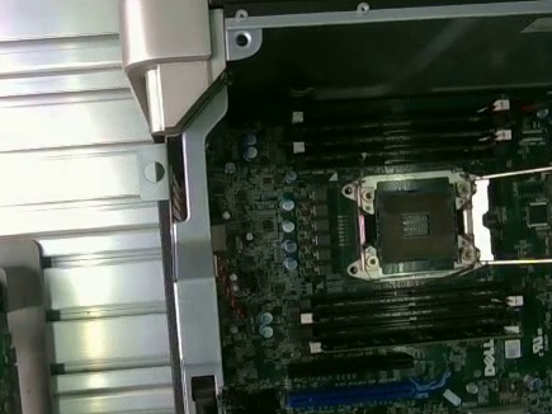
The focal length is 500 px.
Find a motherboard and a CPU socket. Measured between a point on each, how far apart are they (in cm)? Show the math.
Motherboard: pixel (409, 248), depth ≈ 35.4 cm
CPU socket: pixel (415, 217), depth ≈ 35.3 cm
Difference in the image plane ≈ 2.2 cm
Depth difference = 35.4 − 35.3 = 0.1 cm
Distance = √(difference in the image plane² + depth difference²) = √(2.2² + 0.1²) = 2.2 cm
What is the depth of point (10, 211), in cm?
36.5
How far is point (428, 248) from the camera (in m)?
0.354
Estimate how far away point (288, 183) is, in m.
0.350
